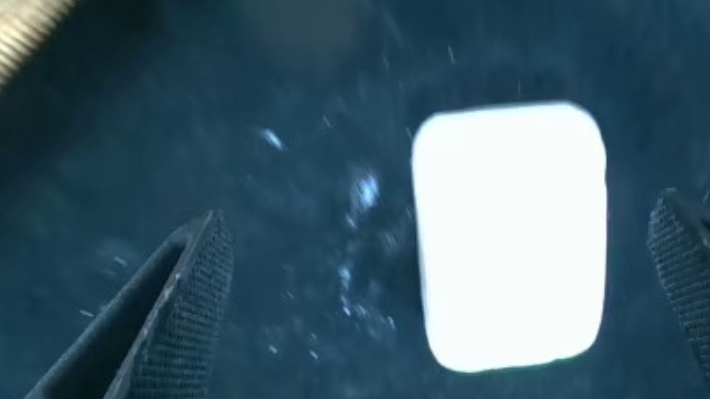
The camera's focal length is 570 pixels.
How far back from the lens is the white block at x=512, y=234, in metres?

around 0.177 m

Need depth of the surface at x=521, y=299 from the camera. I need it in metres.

around 0.183 m

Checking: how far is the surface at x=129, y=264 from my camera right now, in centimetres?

around 19.1 cm

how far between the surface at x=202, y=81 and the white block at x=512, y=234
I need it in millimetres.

around 107 mm

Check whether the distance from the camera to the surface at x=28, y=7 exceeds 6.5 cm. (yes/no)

yes

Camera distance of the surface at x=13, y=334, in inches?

around 7.6 in

